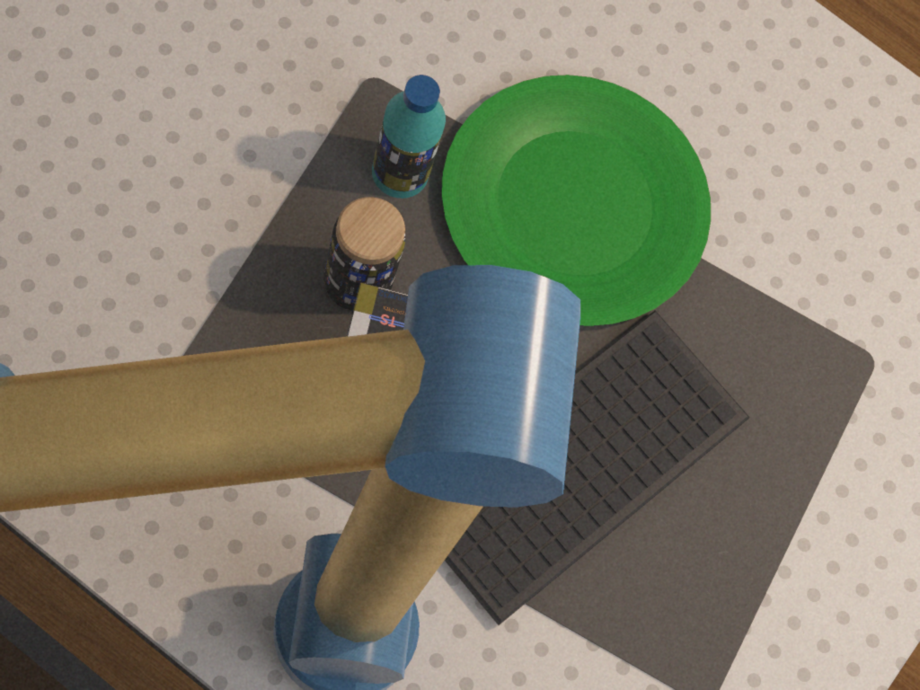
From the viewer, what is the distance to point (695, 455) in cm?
163.3

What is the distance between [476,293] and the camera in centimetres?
91.6

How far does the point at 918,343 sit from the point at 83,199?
0.783 metres

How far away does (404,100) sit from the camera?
155.6 centimetres

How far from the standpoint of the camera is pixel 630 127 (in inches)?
68.54

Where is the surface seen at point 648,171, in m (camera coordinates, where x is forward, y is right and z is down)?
(1.733, 0.178, -0.164)

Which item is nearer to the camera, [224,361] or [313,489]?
[224,361]

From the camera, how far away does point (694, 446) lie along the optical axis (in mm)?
1632

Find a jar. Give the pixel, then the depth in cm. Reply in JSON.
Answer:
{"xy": [364, 249], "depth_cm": 153.4}

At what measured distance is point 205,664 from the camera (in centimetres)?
152.3

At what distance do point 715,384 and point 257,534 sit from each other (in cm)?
43.3

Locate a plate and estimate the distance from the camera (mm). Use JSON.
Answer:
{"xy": [579, 193], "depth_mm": 1716}

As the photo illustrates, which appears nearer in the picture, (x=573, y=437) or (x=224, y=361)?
(x=224, y=361)

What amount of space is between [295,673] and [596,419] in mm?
352

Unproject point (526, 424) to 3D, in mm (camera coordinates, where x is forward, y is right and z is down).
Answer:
(897, 32, 39)

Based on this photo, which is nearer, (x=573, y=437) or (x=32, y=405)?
(x=32, y=405)

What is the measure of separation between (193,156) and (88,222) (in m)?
0.115

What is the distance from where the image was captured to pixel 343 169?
1693 millimetres

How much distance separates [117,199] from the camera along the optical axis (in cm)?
165.3
